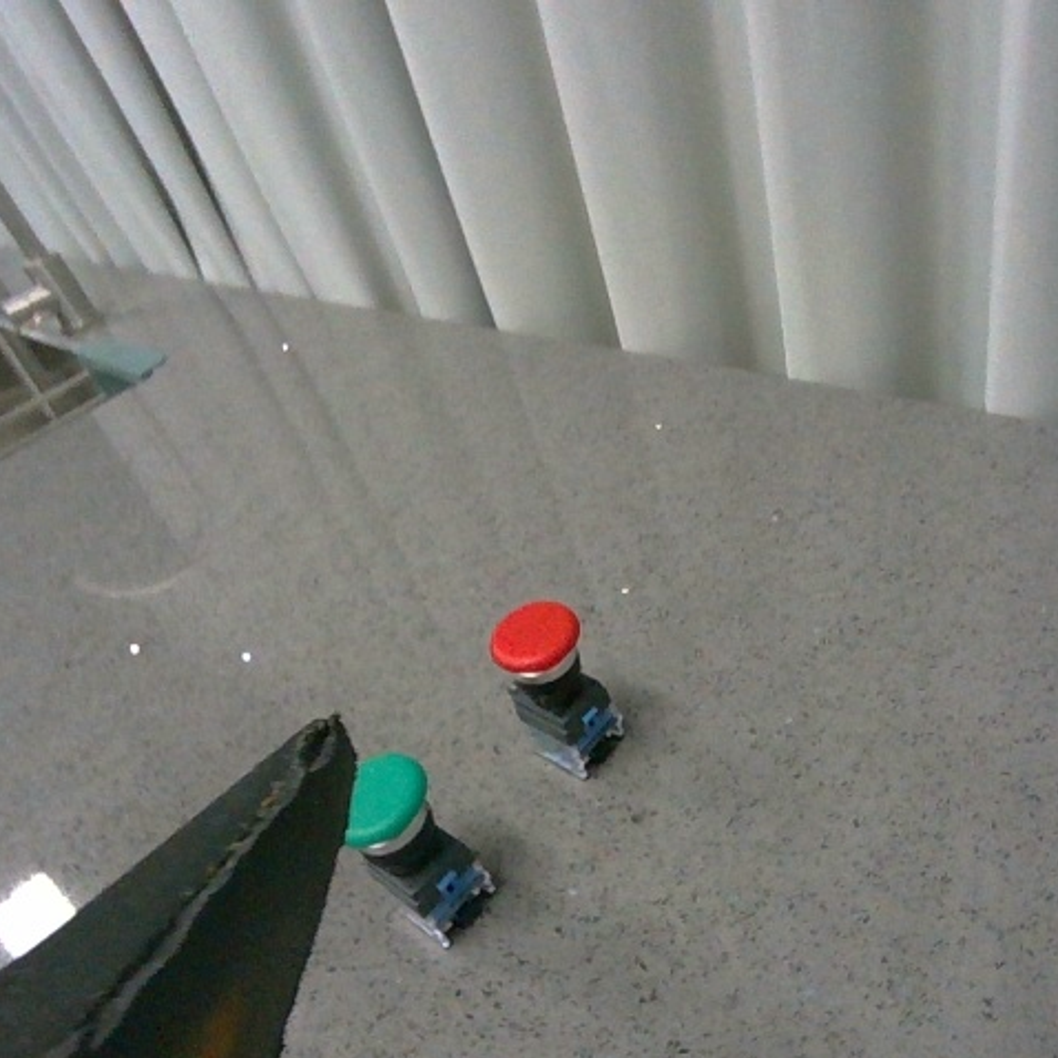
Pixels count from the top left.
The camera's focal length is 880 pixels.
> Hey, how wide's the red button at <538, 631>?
1.4 inches
